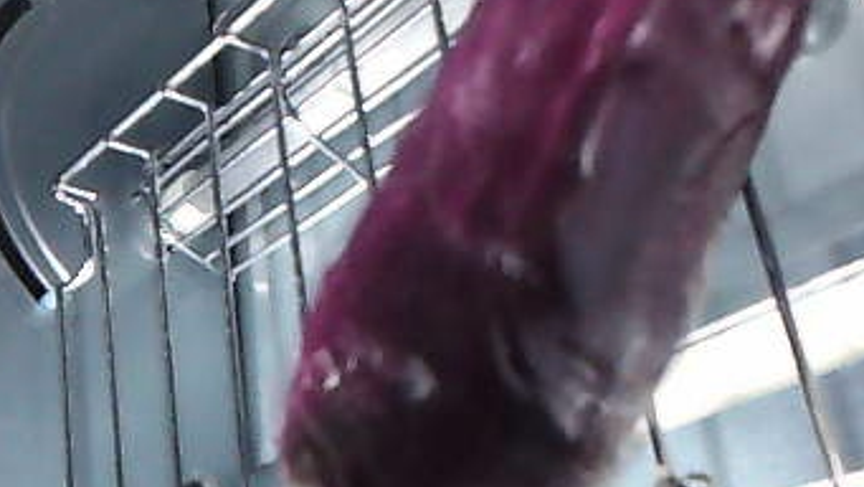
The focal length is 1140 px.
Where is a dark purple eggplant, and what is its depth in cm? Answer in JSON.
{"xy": [505, 305], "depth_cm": 12.7}
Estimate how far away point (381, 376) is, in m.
0.13
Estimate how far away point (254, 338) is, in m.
0.31
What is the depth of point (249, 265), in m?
0.32
